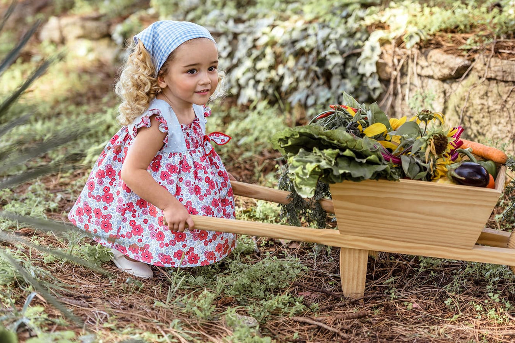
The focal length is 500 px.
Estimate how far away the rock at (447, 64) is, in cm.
331.2
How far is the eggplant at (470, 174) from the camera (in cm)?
190.6
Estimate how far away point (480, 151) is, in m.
2.125
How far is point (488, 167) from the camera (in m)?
2.084
